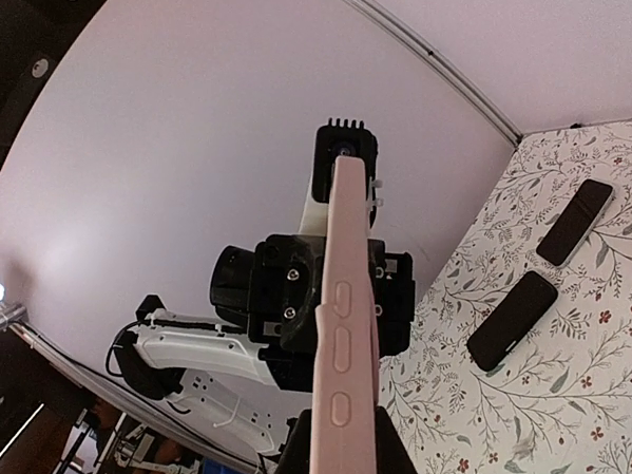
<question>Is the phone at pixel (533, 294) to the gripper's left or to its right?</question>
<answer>Right.</answer>
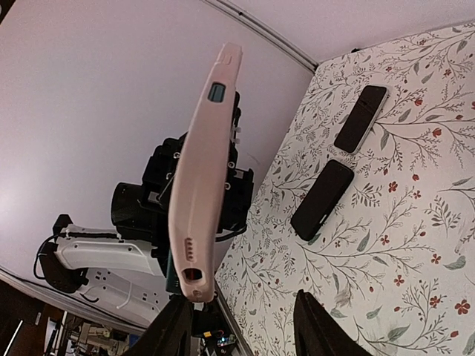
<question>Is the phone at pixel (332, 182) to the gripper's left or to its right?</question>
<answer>Right.</answer>
